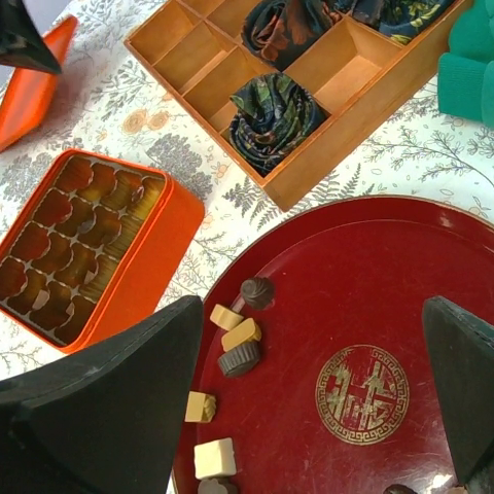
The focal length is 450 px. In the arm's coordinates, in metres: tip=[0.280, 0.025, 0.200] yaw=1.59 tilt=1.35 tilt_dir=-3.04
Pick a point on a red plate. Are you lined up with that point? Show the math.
Red plate: at (327, 417)
Where the gripper would land if lowered straight down: (413, 392)
Offset right in the picture ≈ -0.063 m
Offset up in the picture ≈ -0.015 m
Picture right, in the arm's axes = (cos(yaw), sin(yaw)) = (cos(1.59), sin(1.59)) = (-0.019, 1.000)
Picture up, in the arm's axes = (-sin(yaw), cos(yaw)) = (-1.000, -0.019)
Move = offset right × picture right + offset up × picture up = -0.063 × (-0.019, 1.000) + (-0.015) × (-1.000, -0.019) = (0.016, -0.063) m
Goal = tip + move = (0.280, 0.025) + (0.016, -0.063) = (0.296, -0.038) m
Length of the move = √(0.016² + (-0.063)²) = 0.065 m
Lined up (within 0.02 m)? 0.065 ≥ 0.02, so no
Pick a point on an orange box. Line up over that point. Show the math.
Orange box: at (81, 267)
Where the gripper would land if lowered straight down: (413, 392)
Offset right in the picture ≈ -0.308 m
Offset up in the picture ≈ 0.131 m
Picture right, in the arm's axes = (cos(yaw), sin(yaw)) = (cos(1.59), sin(1.59)) = (-0.019, 1.000)
Picture up, in the arm's axes = (-sin(yaw), cos(yaw)) = (-1.000, -0.019)
Move = offset right × picture right + offset up × picture up = -0.308 × (-0.019, 1.000) + 0.131 × (-1.000, -0.019) = (-0.125, -0.310) m
Goal = tip + move = (0.280, 0.025) + (-0.125, -0.310) = (0.155, -0.285) m
Length of the move = √((-0.125)² + (-0.310)²) = 0.334 m
Lined up to begin with (within 0.02 m)? 0.334 ≥ 0.02, so no
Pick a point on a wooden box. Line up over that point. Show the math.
Wooden box: at (360, 71)
Where the gripper would land if lowered straight down: (413, 392)
Offset right in the picture ≈ -0.021 m
Offset up in the picture ≈ 0.312 m
Picture right, in the arm's axes = (cos(yaw), sin(yaw)) = (cos(1.59), sin(1.59)) = (-0.019, 1.000)
Picture up, in the arm's axes = (-sin(yaw), cos(yaw)) = (-1.000, -0.019)
Move = offset right × picture right + offset up × picture up = -0.021 × (-0.019, 1.000) + 0.312 × (-1.000, -0.019) = (-0.312, -0.027) m
Goal = tip + move = (0.280, 0.025) + (-0.312, -0.027) = (-0.032, -0.002) m
Length of the move = √((-0.312)² + (-0.027)²) = 0.313 m
Lined up to begin with (within 0.02 m)? 0.313 ≥ 0.02, so no
